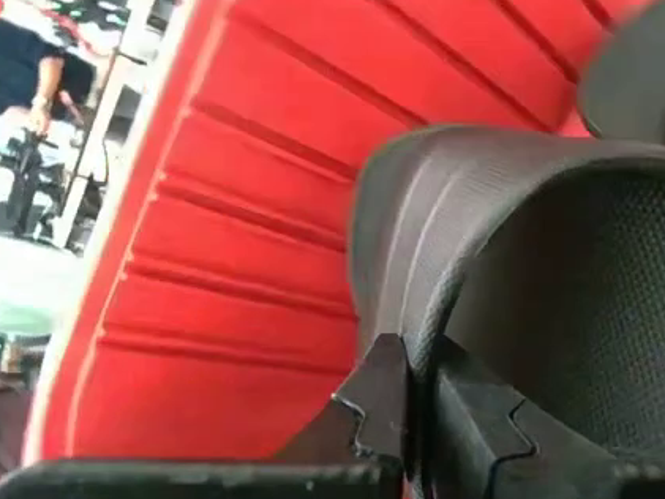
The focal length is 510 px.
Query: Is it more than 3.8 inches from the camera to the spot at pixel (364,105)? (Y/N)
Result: Y
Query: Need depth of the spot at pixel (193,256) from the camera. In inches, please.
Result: approximately 7.8 inches
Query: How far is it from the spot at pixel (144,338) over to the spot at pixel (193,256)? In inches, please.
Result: approximately 1.5 inches
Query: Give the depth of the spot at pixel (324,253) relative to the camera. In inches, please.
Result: approximately 9.0 inches
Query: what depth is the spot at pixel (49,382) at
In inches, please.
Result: approximately 7.6 inches
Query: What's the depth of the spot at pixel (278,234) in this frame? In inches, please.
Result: approximately 8.4 inches
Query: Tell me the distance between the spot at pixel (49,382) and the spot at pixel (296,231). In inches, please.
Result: approximately 4.3 inches
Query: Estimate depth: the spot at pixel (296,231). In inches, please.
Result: approximately 8.5 inches
